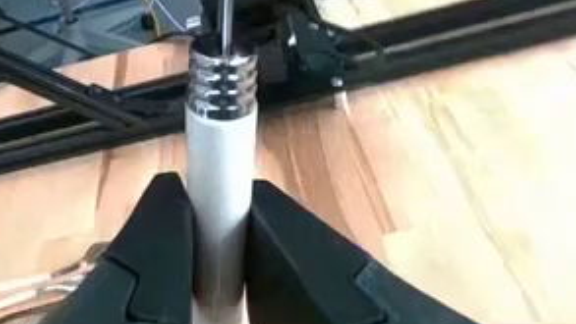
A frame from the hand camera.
What's the depth of the white-handled utensil located at x=221, y=165 in this frame? Reply in plain English.
Approximately 9 cm.
What's the depth of the spot at x=107, y=95 in this frame? Reply in plain English.
Approximately 58 cm.
What's the depth of the spot at x=260, y=34 in this frame? Reply in plain English.
Approximately 56 cm.
What's the depth of the spot at x=333, y=32 in this frame? Reply in plain English.
Approximately 64 cm.
What's the depth of the spot at x=447, y=160 in this frame? Reply in plain English.
Approximately 51 cm.
What's the depth of the spot at x=144, y=152 in this frame? Reply in plain English.
Approximately 58 cm.
